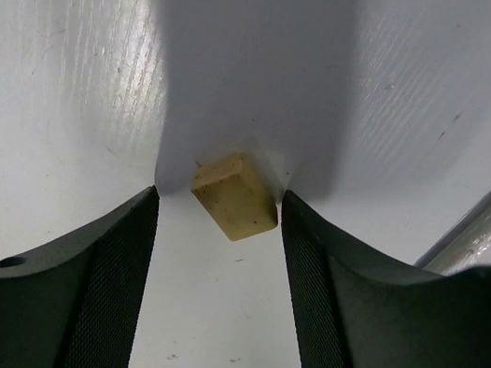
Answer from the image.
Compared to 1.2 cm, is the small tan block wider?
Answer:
yes
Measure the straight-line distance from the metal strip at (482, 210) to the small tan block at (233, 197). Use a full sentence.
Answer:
In the real scene, the metal strip and the small tan block are separated by 10.2 cm, point to point.
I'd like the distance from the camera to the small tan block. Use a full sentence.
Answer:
Seen from the camera, the small tan block lies at a depth of 13.9 cm.
